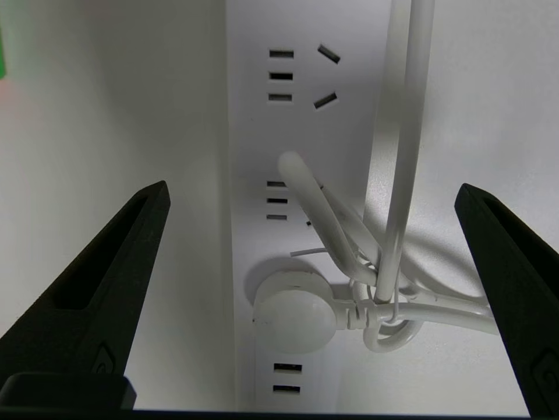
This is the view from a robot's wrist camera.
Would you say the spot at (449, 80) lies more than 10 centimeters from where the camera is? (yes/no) yes
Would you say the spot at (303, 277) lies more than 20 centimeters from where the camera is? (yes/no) no
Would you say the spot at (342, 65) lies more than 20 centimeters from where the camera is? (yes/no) no
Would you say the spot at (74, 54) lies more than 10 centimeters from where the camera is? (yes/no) yes
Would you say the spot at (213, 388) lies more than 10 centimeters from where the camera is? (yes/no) yes
